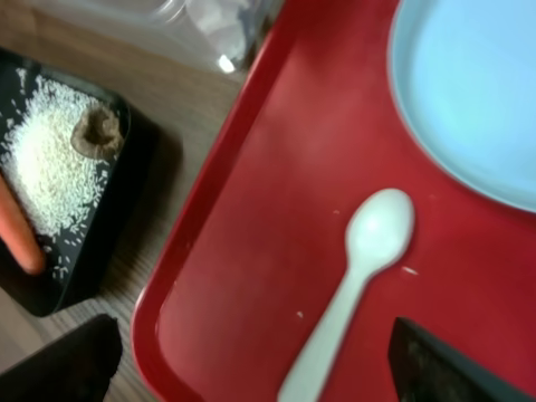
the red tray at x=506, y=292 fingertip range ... 0.17 meters.
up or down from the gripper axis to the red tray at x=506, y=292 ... Down.
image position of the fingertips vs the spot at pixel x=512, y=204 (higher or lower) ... Lower.
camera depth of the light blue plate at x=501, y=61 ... 0.21 meters.
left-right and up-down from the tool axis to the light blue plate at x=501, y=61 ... 0.14 meters right, 0.06 meters up.
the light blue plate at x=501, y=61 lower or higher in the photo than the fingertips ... Higher.
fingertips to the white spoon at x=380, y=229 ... 0.15 meters.
